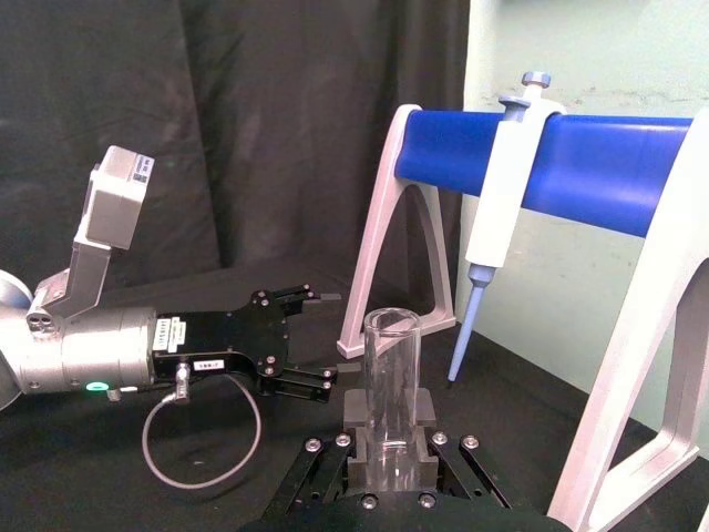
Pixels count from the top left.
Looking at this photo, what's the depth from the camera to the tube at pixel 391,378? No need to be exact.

14 centimeters

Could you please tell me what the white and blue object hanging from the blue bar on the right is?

A pipette

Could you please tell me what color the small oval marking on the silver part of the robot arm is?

Green

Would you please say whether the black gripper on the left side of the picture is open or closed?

The black gripper on the left is open.

